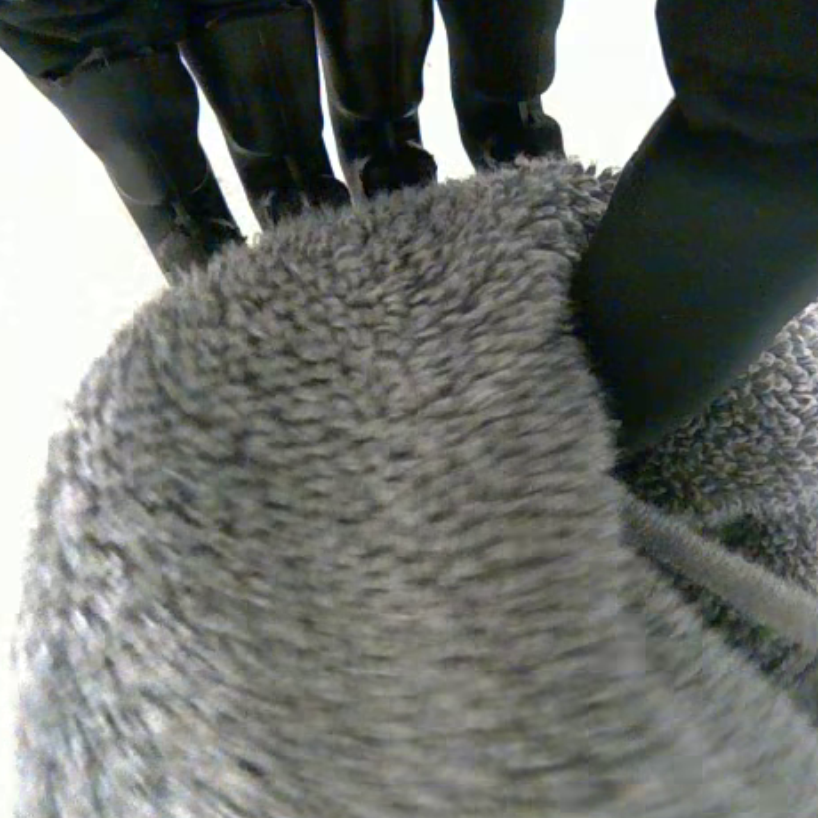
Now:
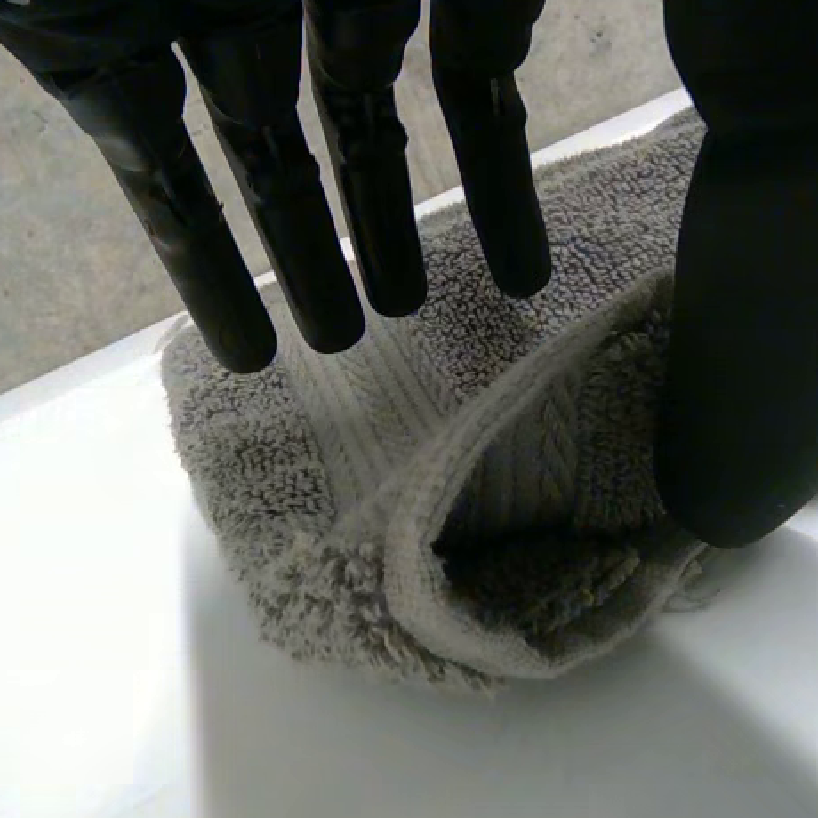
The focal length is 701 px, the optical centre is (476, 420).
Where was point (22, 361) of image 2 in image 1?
out of view
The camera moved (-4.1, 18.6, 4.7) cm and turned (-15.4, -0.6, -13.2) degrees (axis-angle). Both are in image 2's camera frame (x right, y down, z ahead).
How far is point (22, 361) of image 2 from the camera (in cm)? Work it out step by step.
Same point in image 1: out of view, so can't triangulate
Estimated depth ≈ 55.3 cm
